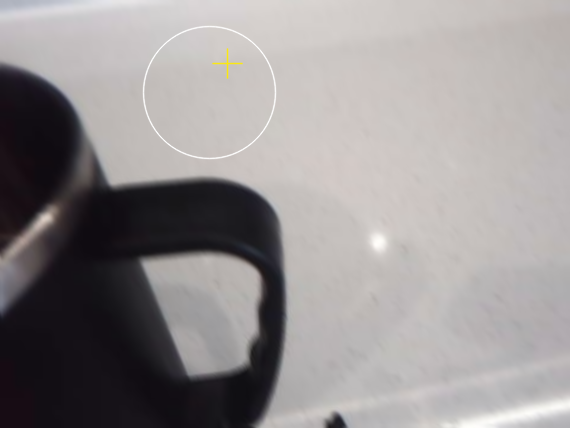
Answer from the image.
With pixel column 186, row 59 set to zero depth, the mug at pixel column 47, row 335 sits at -253 mm.
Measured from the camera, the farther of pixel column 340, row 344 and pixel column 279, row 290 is pixel column 340, row 344.
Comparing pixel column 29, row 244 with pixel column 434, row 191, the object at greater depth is pixel column 434, row 191.
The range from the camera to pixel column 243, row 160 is 269 mm.
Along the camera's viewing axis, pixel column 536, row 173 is 247 mm out.
